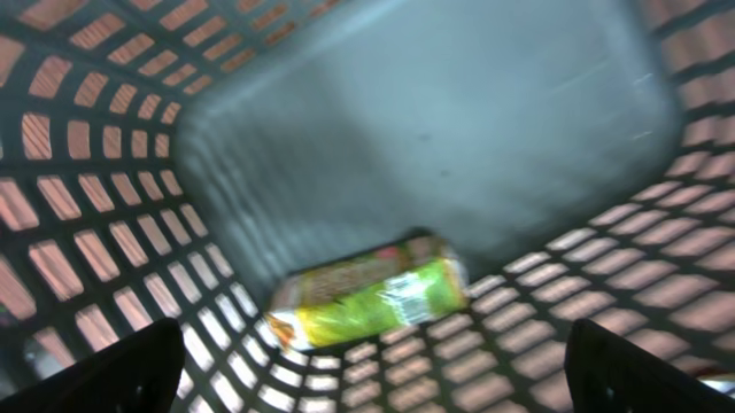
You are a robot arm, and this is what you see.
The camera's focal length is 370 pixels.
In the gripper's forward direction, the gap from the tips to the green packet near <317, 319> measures 123 mm.
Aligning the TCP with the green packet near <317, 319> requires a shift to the left.
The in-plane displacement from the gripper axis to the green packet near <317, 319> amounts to 34 mm left and 107 mm down.
